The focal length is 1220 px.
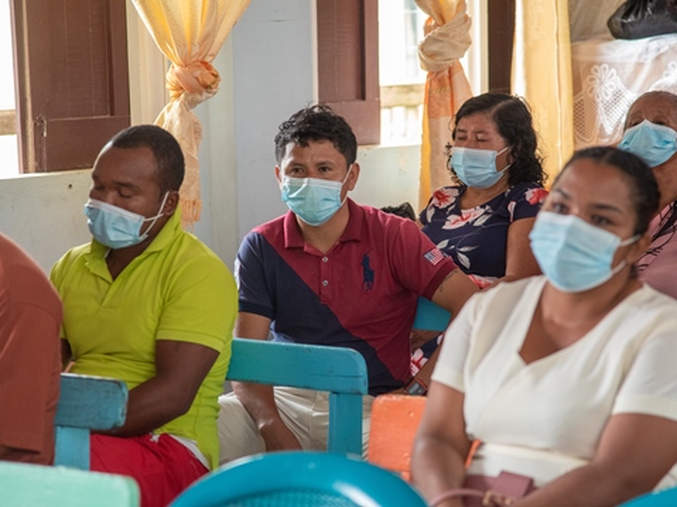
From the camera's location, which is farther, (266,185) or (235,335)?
(266,185)

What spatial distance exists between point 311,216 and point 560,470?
1.52 meters

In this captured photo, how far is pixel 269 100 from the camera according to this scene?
216 inches

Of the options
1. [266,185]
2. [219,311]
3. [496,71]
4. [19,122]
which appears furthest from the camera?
[496,71]

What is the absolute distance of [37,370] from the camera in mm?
2335

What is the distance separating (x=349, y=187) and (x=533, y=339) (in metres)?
1.43

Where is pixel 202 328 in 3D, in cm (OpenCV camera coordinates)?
(-31, 17, 277)

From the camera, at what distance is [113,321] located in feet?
9.44

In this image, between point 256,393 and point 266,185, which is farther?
point 266,185

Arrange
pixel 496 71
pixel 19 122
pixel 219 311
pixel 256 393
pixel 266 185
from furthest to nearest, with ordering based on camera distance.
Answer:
pixel 496 71 → pixel 266 185 → pixel 19 122 → pixel 256 393 → pixel 219 311

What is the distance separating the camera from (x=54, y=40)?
14.9 feet

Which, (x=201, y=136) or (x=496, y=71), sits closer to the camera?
(x=201, y=136)

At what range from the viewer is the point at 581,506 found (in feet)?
6.49

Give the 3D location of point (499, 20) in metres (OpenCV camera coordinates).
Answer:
(0.91, -1.32, 6.89)

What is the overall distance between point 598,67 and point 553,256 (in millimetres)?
4696

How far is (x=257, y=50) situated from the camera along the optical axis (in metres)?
5.44

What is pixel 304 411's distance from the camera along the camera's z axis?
3.42 metres

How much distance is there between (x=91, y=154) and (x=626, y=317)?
302cm

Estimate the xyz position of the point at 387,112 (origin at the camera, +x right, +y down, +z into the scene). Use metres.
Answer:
(0.28, -0.80, 6.85)

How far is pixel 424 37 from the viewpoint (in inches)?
240

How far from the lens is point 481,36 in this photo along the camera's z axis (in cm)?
676

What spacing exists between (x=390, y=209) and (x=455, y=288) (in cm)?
176

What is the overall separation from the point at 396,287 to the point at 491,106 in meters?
0.92
